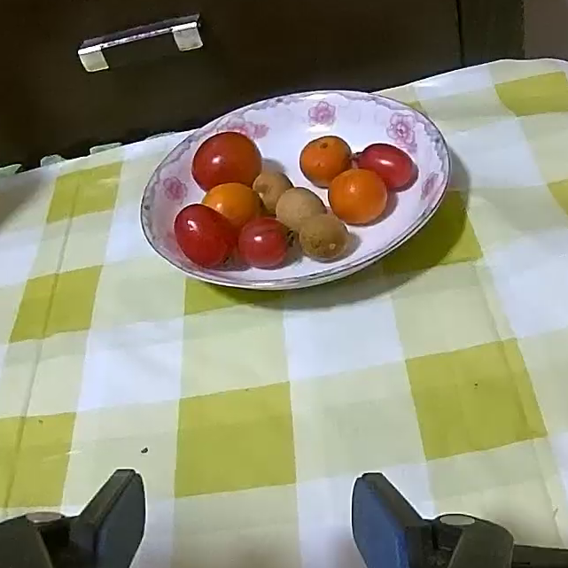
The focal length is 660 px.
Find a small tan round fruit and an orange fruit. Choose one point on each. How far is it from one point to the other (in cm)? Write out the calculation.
Small tan round fruit: at (296, 204), depth ≈ 36.2 cm
Orange fruit: at (355, 196), depth ≈ 35.6 cm
Offset in the image plane ≈ 3.3 cm
Depth offset = 36.2 - 35.6 = 0.6 cm
Straight-line distance = √(offset in the image plane² + depth offset²) = √(3.3² + 0.6²) = 3.4 cm
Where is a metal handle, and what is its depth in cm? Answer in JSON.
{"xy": [139, 43], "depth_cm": 43.2}
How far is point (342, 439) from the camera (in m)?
0.293
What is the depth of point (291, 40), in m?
0.441
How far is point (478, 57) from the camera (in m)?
0.434
